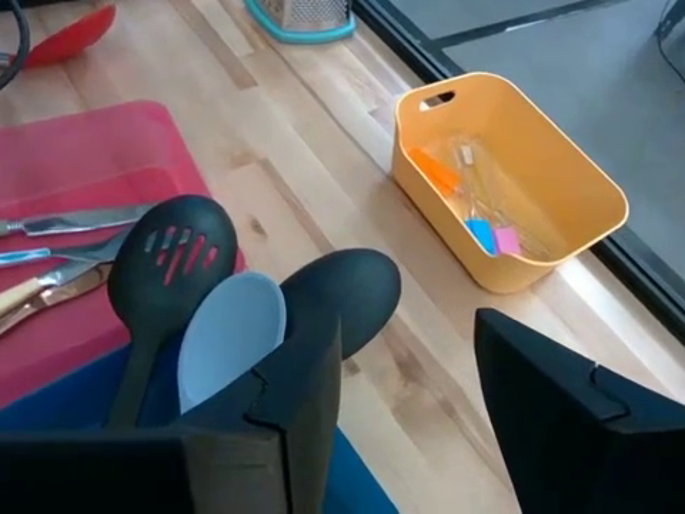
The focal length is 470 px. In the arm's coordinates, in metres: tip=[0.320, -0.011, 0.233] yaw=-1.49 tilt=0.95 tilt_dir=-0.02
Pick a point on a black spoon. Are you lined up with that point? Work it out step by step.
Black spoon: pixel (354, 291)
Where the gripper would land if lowered vertically: (347, 466)
Offset right in the image ≈ -0.001 m
Offset up in the image ≈ 0.102 m
Image right, in the arm's axes = (cos(yaw), sin(yaw)) = (cos(-1.49), sin(-1.49)) = (0.081, -0.997)
Image up, in the arm's axes = (-sin(yaw), cos(yaw)) = (0.997, 0.081)
Move = offset right × image right + offset up × image up = -0.001 × (0.081, -0.997) + 0.102 × (0.997, 0.081) = (0.102, 0.009) m
Goal = tip + move = (0.320, -0.011) + (0.102, 0.009) = (0.422, -0.002) m
Distance to move = √(0.102² + 0.009²) = 0.102 m
Lined up (within 0.02 m)? 0.102 ≥ 0.02, so no
